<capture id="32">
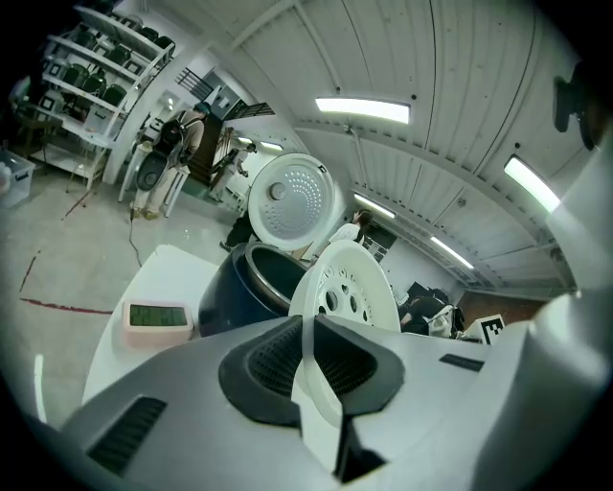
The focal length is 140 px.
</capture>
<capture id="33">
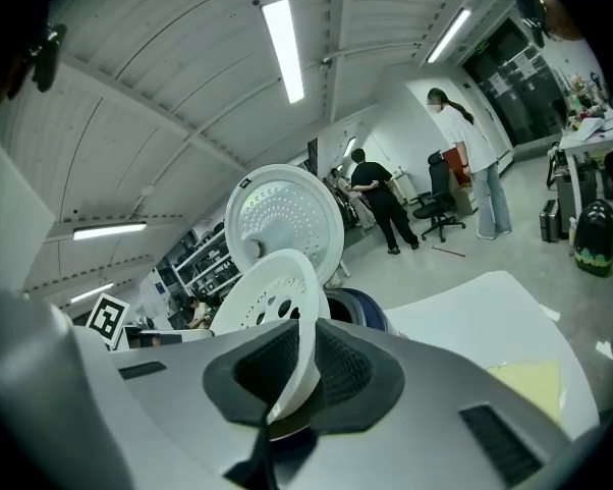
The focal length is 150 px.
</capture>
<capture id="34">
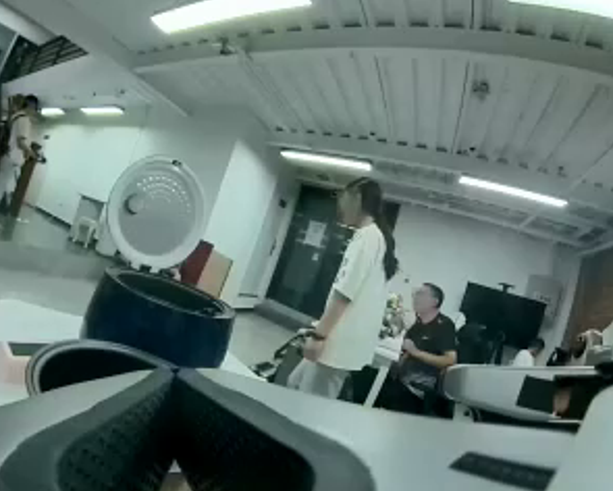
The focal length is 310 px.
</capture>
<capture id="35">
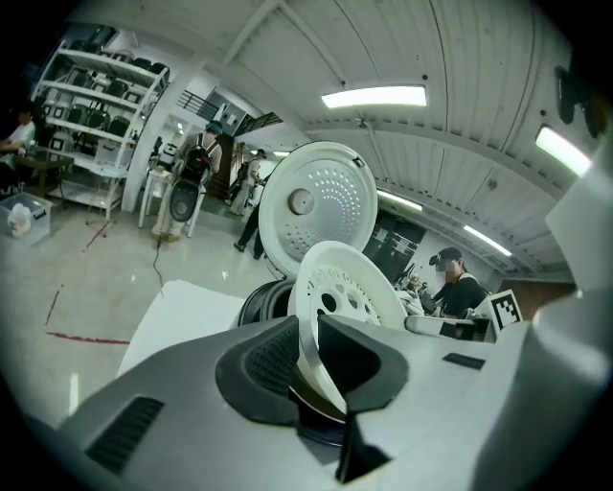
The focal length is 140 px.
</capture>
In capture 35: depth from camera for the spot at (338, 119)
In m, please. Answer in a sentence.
The z-distance from the camera to the spot at (338, 119) is 2.10 meters.
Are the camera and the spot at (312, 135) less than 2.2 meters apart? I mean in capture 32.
no
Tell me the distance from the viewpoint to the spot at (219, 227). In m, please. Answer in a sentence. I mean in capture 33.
By my estimate, the spot at (219, 227) is 2.82 meters from the camera.
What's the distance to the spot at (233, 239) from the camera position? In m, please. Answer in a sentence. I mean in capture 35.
Relative to the camera, the spot at (233, 239) sits at a depth of 2.62 meters.
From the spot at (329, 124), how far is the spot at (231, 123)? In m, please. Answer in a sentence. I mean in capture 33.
The real-world distance between the spot at (329, 124) and the spot at (231, 123) is approximately 1.97 meters.
